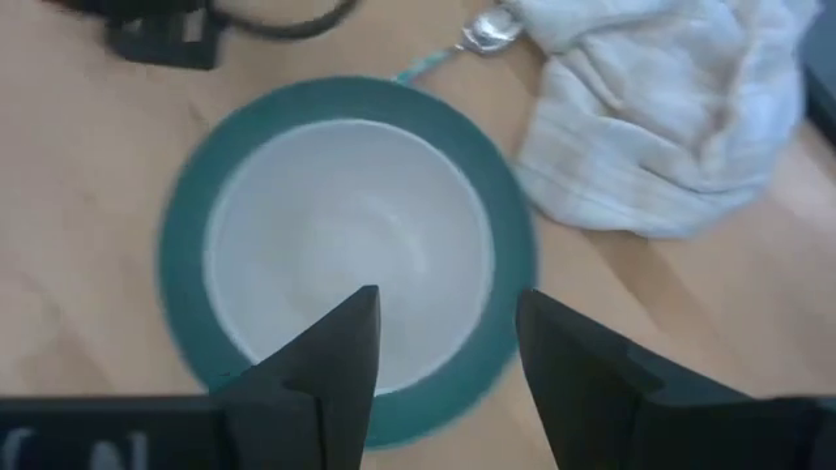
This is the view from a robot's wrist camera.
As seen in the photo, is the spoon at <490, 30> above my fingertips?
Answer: yes
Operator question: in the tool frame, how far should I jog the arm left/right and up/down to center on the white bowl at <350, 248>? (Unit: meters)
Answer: 0.054 left and 0.052 down
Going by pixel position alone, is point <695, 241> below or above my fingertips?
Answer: above
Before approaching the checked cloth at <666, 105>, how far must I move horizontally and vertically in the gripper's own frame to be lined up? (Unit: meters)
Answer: 0.195 right and 0.033 up
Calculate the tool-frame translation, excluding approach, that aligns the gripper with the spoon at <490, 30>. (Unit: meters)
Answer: 0.052 right and 0.091 up
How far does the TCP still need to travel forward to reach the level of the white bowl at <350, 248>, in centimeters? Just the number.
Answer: 16.4
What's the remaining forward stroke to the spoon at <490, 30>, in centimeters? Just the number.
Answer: 29.9
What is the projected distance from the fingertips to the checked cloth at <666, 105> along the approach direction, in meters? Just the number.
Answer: 0.266
